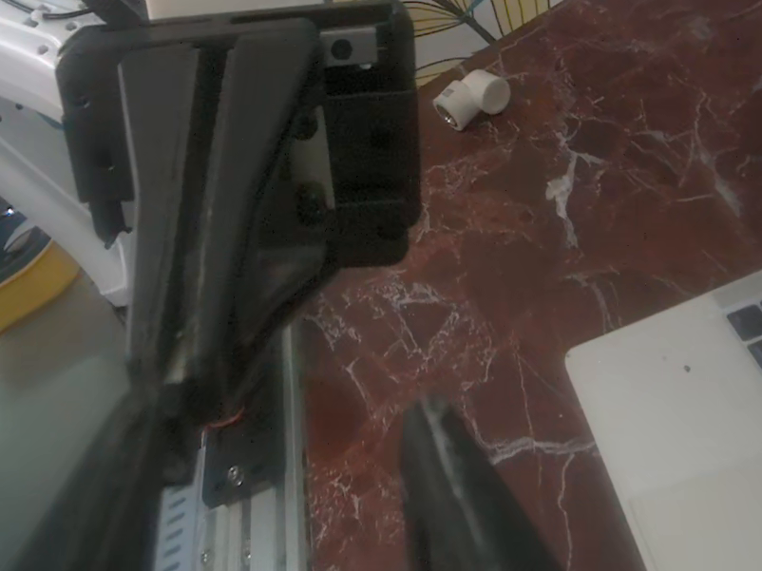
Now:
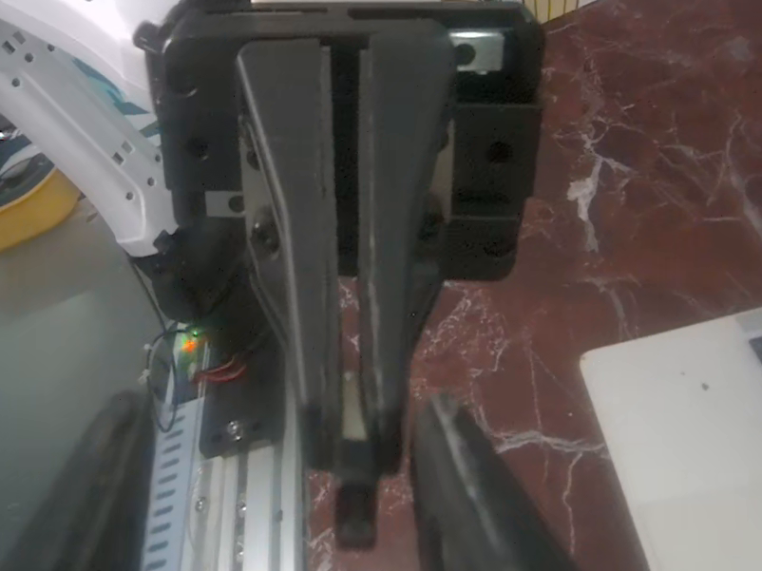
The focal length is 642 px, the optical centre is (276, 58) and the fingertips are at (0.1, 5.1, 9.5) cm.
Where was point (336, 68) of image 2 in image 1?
[204, 68]
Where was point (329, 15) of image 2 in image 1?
[210, 24]
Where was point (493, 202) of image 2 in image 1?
[382, 188]
